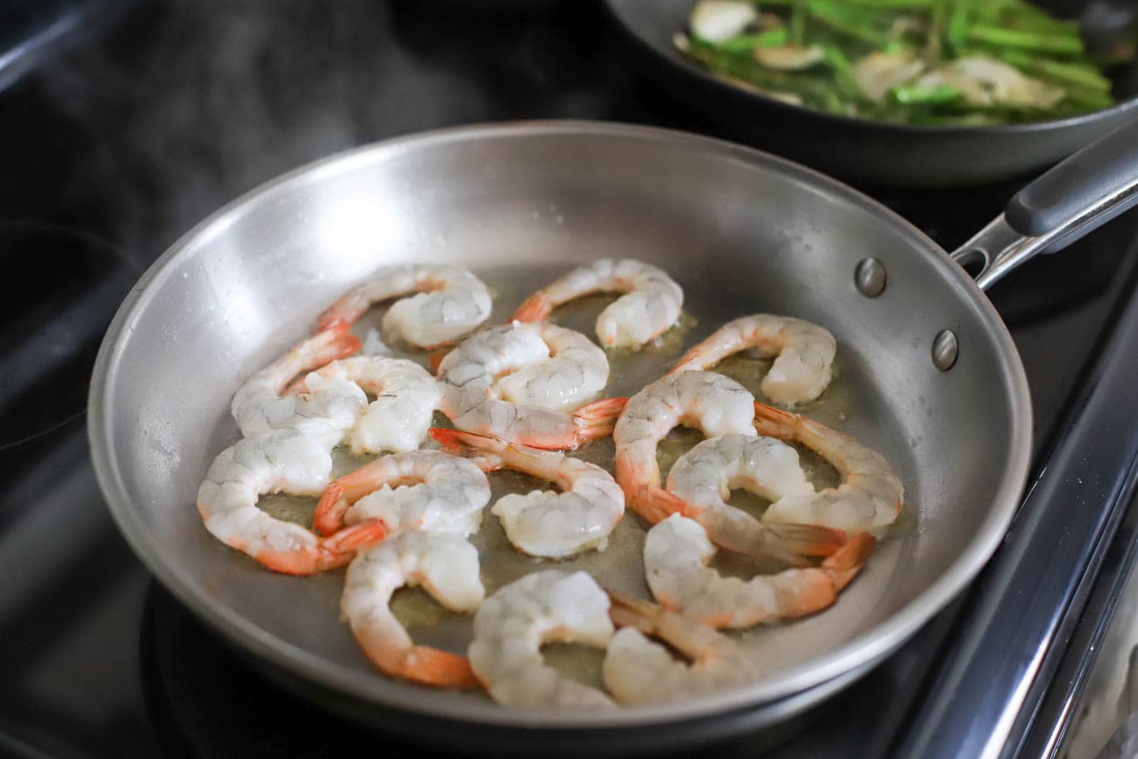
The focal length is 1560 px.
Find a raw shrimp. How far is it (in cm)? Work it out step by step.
Pixel: (737, 594)
Endpoints: (644, 569), (842, 587)
Size in pixels = √((842 − 644)² + (587 − 569)²) = 199 px
Physical size ≈ 6.4 cm
Depth = focal length × physical size ÷ size in pixels = 1560 × 6.4 ÷ 199 = 50.2 cm
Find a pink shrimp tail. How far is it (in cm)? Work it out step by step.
Pixel: (325, 551)
Endpoints: (265, 567), (386, 531)
Size in pixels = √((386 − 265)² + (567 − 531)²) = 126 px
Physical size ≈ 4.2 cm
Depth = focal length × physical size ÷ size in pixels = 1560 × 4.2 ÷ 126 = 52.0 cm
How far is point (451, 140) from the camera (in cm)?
65.8
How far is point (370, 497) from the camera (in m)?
0.535
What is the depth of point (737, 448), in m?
0.553
